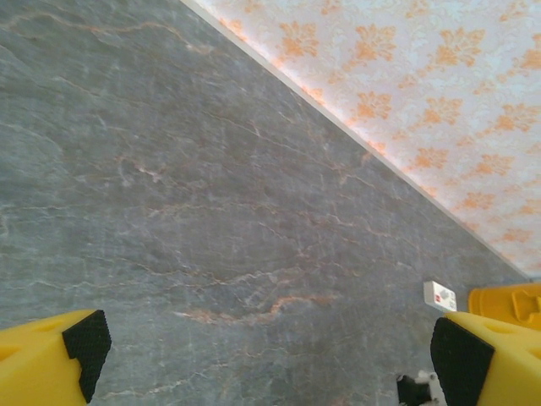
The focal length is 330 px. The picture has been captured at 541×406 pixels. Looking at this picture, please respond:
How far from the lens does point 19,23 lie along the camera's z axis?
0.867 ft

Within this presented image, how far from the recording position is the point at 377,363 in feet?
1.211

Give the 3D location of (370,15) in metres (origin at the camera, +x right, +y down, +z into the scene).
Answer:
(0.121, -0.218, 0.382)

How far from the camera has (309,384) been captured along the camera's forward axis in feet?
1.017

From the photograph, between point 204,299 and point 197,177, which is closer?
point 204,299

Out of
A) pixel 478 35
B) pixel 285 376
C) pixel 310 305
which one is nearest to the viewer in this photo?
pixel 285 376

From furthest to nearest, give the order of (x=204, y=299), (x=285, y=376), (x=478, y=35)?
1. (x=478, y=35)
2. (x=285, y=376)
3. (x=204, y=299)

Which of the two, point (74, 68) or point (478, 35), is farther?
point (478, 35)

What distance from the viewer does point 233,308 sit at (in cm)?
29.1

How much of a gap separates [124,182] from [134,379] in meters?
0.148

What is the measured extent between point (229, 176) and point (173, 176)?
0.192 ft

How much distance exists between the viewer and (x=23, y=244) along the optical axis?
218mm

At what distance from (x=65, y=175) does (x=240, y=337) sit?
0.191m

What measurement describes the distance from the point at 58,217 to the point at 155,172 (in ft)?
0.276

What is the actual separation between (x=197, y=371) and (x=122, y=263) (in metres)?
0.102

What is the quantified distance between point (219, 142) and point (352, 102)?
0.785 feet

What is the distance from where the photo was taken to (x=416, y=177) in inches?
22.62

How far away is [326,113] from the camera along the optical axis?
1.545ft

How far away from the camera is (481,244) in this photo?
0.626 m

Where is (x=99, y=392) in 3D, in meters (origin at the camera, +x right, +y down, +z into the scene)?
(-0.110, 0.124, 0.216)

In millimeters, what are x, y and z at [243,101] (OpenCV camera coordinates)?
(-26, -117, 382)

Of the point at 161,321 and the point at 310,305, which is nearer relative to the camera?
the point at 161,321

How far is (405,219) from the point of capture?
49.9cm
